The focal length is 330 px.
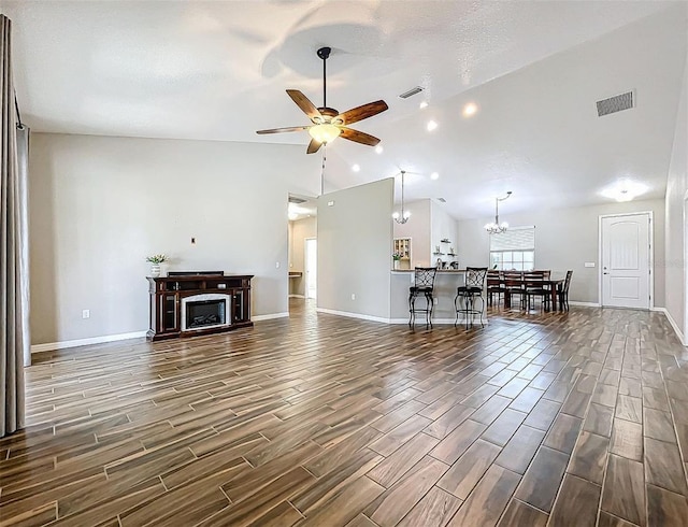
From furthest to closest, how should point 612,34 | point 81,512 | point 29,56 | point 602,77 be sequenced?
point 602,77, point 612,34, point 29,56, point 81,512

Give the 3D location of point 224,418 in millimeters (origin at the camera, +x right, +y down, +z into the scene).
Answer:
(-926, 1200, 2512)

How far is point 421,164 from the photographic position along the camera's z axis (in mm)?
8062

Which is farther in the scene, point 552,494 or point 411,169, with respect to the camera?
point 411,169

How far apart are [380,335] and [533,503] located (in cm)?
383

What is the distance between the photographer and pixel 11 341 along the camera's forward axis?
2354 millimetres

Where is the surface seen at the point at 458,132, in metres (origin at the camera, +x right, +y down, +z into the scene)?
(2.37, -2.71, 6.74)

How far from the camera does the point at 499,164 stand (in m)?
7.58

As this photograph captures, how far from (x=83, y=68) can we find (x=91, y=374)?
3.17 m

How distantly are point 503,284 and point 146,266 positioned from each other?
8664mm

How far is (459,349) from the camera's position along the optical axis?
4.53m

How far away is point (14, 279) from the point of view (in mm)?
2410

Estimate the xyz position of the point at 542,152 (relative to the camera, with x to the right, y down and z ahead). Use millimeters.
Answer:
(4200, -2356, 6883)

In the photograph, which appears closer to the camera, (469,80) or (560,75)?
(469,80)

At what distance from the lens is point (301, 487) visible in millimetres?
1731

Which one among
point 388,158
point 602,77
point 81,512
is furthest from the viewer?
point 388,158

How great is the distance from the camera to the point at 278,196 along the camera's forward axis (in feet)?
23.0

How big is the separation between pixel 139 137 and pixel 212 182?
1314 mm

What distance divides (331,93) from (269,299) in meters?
4.30

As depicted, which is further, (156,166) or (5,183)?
(156,166)

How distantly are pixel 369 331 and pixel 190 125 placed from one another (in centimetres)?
441

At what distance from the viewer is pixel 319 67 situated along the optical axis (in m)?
3.57

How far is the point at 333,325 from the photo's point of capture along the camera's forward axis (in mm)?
6270
